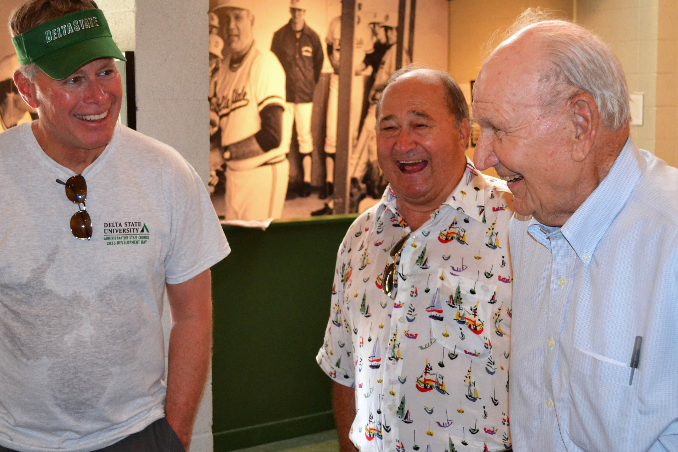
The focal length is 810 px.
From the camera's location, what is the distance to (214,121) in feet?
24.3

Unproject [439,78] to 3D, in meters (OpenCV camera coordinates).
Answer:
(0.28, -0.42, 2.28)

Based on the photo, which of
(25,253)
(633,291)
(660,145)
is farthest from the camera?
(660,145)

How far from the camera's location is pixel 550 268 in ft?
5.16

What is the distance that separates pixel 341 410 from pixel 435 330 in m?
0.51

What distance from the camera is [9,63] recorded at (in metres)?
6.55

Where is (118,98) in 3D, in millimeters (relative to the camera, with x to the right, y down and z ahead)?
(-561, -325, 2072)

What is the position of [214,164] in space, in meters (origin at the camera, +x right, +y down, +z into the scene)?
(-1.15, -0.57, 7.52)

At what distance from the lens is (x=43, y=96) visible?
2019 millimetres

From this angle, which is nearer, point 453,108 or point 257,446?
point 453,108

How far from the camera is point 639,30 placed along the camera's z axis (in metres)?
6.32

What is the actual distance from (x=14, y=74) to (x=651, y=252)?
1.57 metres

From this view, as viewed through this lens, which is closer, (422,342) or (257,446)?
(422,342)

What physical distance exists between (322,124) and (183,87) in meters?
4.96

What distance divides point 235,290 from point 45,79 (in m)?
2.71

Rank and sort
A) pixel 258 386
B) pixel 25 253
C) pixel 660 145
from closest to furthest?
pixel 25 253
pixel 258 386
pixel 660 145

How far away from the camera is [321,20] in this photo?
7.97m

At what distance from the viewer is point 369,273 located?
2.27 m

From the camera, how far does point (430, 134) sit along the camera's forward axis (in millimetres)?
2223

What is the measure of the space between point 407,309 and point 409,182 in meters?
0.36

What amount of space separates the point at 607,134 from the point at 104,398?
1.31 m

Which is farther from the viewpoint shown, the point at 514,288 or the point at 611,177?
the point at 514,288

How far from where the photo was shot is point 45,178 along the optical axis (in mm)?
1987
